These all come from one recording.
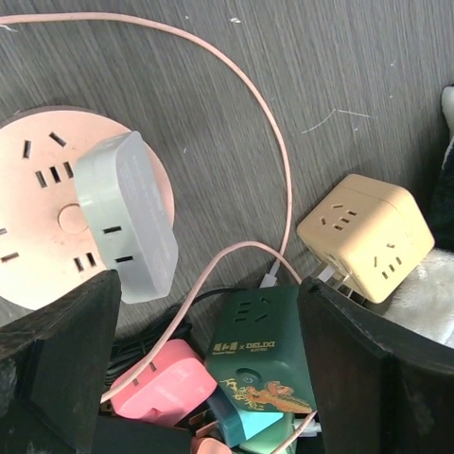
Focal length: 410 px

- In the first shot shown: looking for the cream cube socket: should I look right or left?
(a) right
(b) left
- a
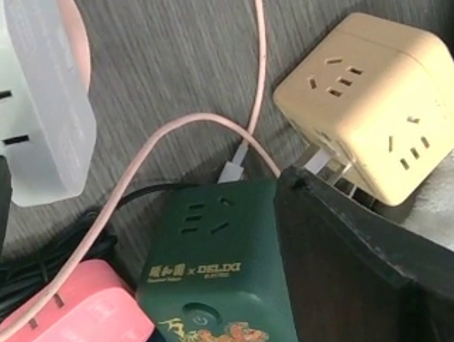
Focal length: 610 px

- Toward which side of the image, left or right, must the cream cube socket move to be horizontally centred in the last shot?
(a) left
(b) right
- a
